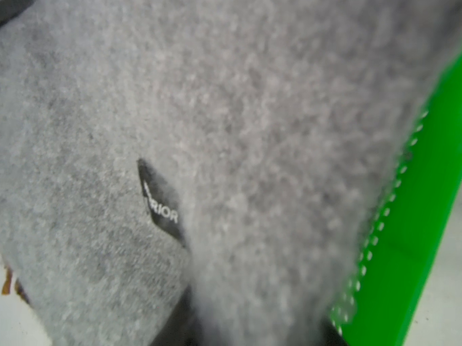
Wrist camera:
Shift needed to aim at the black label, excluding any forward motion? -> Adjust 40 mm to the left and 31 mm up.
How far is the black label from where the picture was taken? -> That's 95 mm.
